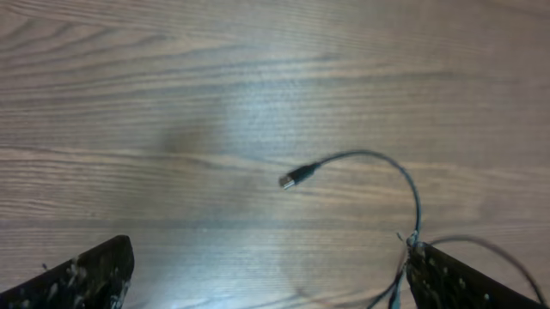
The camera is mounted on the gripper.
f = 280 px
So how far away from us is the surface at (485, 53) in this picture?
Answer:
13.9 in.
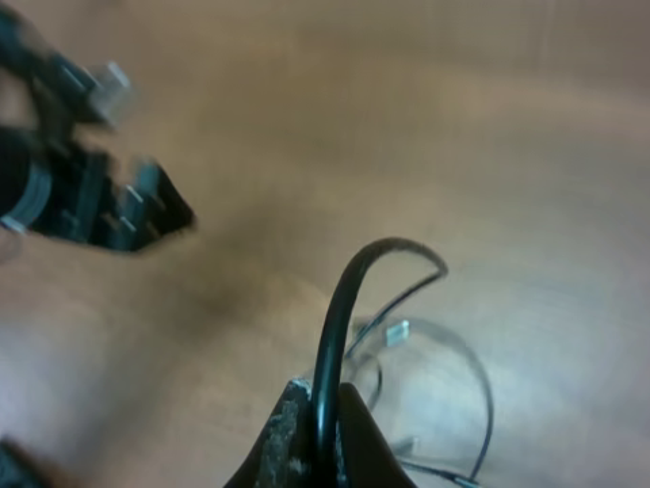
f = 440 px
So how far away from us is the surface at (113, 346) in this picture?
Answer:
24.7 in.
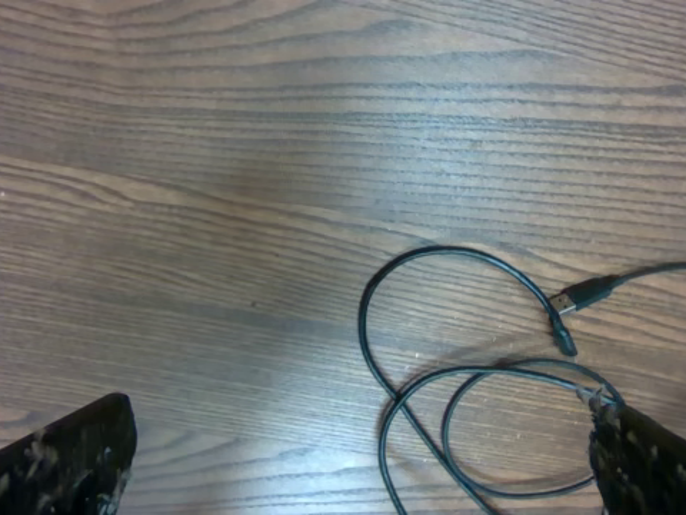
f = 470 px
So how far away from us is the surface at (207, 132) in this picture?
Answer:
11.1 in.
